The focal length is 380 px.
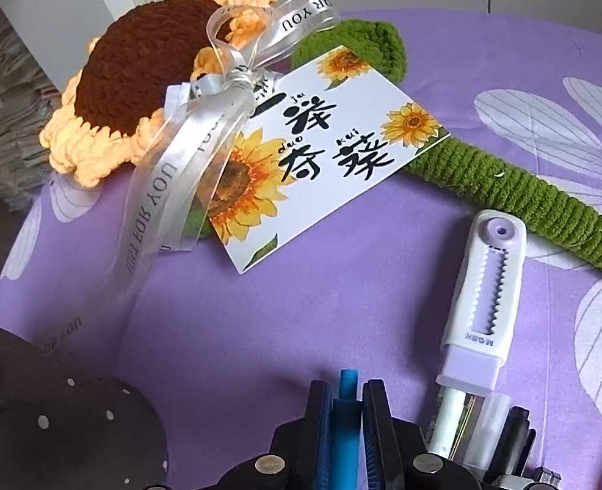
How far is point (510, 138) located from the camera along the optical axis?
17.4 cm

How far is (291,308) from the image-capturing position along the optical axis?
0.513ft

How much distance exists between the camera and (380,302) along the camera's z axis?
5.81 inches

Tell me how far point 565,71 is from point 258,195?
0.229 m

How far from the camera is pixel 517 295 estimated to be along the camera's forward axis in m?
0.118

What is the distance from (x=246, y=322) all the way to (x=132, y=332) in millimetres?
64

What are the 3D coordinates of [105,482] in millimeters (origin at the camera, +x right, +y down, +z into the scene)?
(-69, 76, 95)

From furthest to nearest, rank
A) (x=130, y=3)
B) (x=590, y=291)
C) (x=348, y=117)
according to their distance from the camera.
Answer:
(x=130, y=3) > (x=348, y=117) > (x=590, y=291)

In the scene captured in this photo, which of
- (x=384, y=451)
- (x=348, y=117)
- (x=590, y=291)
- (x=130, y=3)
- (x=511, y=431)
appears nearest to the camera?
(x=384, y=451)

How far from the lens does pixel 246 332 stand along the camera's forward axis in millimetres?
156

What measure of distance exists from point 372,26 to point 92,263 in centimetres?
23.2

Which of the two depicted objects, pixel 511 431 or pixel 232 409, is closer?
pixel 511 431

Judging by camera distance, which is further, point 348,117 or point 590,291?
point 348,117

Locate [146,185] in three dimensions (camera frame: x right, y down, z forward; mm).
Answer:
(-67, -27, 153)

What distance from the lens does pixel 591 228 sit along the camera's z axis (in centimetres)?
11.8

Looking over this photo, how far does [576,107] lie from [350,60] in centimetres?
14.3

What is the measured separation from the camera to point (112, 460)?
10.2 centimetres

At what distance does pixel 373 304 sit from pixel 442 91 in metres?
0.144

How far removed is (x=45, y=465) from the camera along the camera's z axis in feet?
0.242

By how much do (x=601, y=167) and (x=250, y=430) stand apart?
0.215 m

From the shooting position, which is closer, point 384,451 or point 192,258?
point 384,451

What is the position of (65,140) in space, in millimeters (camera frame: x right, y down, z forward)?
(-165, -77, 219)

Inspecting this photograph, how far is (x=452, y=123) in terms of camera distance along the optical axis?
190 millimetres
